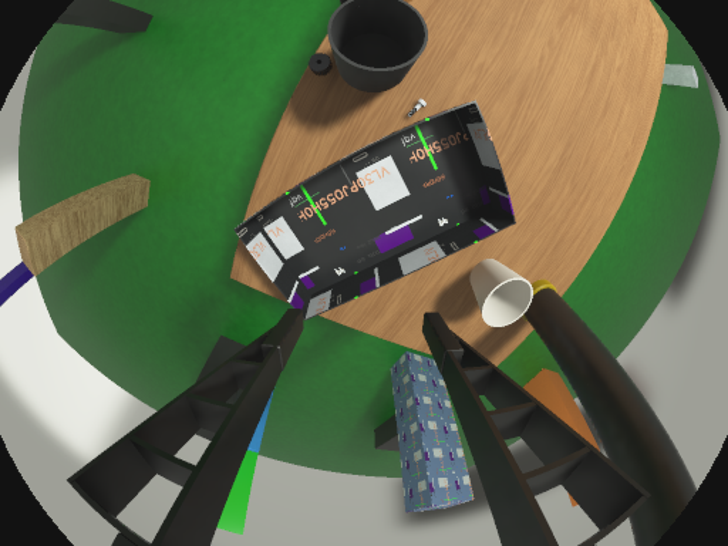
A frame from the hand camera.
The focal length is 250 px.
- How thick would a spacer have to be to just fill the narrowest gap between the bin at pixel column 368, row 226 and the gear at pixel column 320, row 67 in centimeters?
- roughly 11 cm
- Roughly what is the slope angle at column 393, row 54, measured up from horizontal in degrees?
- roughly 0 deg
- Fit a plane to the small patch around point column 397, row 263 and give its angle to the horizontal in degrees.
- roughly 90 deg
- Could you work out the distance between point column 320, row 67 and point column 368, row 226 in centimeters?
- roughly 22 cm
